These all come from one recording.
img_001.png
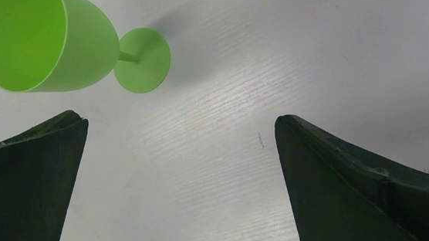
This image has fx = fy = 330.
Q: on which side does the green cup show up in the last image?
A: Left
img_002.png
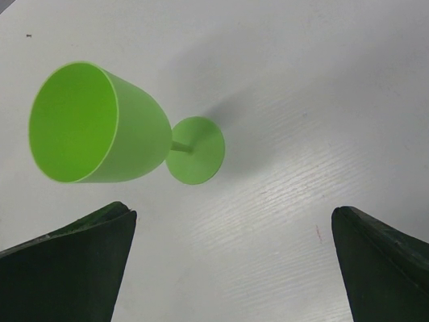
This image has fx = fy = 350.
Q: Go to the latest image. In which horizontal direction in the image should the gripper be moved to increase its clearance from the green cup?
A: Right
